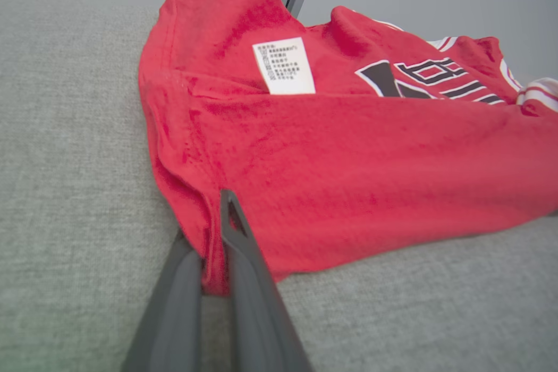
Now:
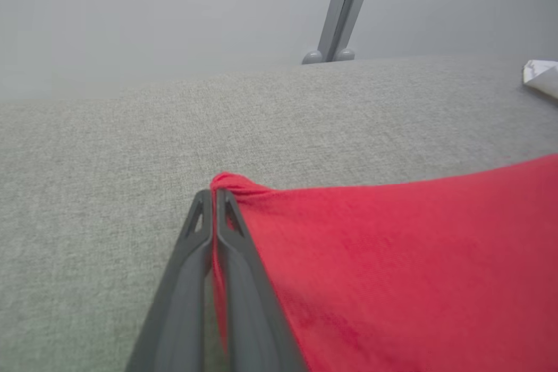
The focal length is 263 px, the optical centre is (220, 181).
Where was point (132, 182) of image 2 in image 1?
[46, 22]
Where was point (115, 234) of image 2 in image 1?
[21, 40]
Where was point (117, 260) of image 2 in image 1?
[17, 50]
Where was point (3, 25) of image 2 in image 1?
out of view
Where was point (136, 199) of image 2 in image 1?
[44, 29]
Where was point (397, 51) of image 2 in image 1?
hidden
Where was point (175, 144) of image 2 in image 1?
[90, 12]
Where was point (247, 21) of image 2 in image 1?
out of view
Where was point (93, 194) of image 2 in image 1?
[12, 23]
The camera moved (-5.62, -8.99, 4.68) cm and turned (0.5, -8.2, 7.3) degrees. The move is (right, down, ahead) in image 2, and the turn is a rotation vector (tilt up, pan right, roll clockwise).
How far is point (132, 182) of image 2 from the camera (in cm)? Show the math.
Same point in image 1: (46, 22)
Lens distortion: too large to triangulate
Estimated depth ≈ 13.6 cm
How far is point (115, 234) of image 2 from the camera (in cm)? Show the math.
Same point in image 1: (21, 40)
Lens distortion: too large to triangulate
Estimated depth ≈ 11.6 cm
